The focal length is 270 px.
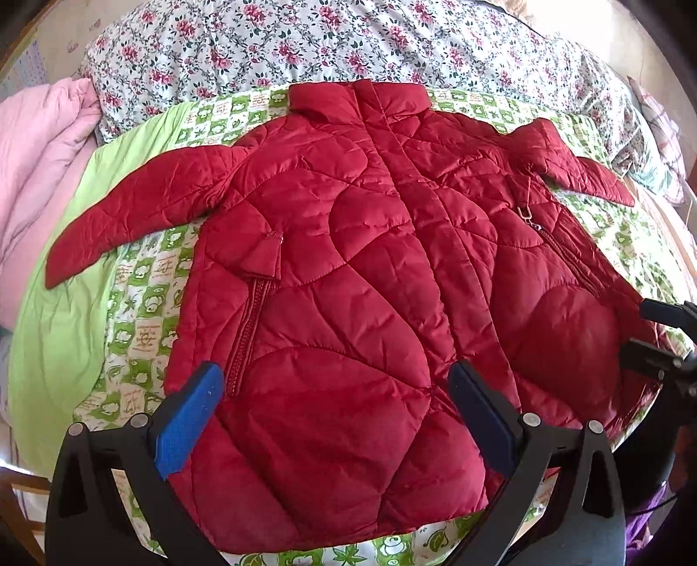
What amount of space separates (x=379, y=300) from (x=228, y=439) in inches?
6.43

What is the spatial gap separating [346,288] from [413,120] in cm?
36.2

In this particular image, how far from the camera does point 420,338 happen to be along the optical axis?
0.204m

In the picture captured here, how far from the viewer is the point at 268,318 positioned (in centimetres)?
22.1

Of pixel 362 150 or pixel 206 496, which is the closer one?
pixel 206 496

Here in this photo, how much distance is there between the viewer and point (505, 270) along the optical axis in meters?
0.228

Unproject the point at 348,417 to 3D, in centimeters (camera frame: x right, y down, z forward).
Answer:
(0.9, 9.2, 16.9)

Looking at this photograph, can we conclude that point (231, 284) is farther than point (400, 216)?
No

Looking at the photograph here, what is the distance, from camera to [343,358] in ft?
0.653

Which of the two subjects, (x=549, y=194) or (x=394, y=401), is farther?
(x=549, y=194)

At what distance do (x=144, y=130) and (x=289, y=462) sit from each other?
0.666m

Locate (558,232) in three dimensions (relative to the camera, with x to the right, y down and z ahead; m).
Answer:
(0.277, -0.065, 0.243)

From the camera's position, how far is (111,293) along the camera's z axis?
0.878 feet

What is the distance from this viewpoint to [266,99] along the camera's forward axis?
43.5 cm

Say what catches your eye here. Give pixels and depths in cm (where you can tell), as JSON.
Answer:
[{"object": "floral quilt", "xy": [305, 48]}, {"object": "pink blanket", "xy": [39, 148]}, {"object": "red quilted jacket", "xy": [357, 270], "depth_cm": 23.8}, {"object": "green-and-white patterned sheet", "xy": [144, 279], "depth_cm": 28.1}]

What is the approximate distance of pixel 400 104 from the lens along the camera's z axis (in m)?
0.388

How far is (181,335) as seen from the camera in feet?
0.692

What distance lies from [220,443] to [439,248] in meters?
0.252
